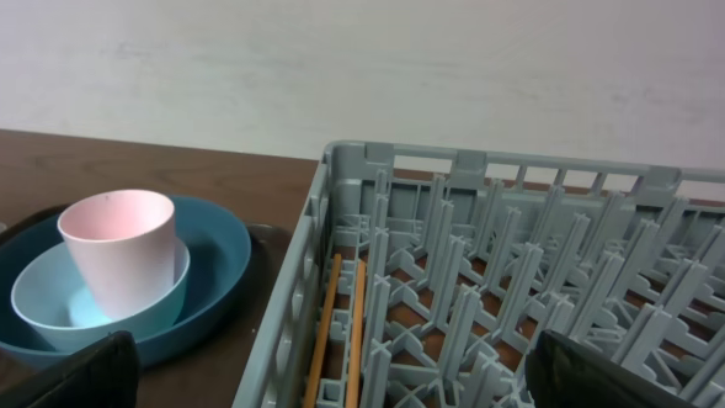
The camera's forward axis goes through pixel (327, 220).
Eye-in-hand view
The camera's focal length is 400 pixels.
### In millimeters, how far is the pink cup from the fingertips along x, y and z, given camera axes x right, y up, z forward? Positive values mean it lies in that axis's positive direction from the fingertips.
(-166, 29, 219)

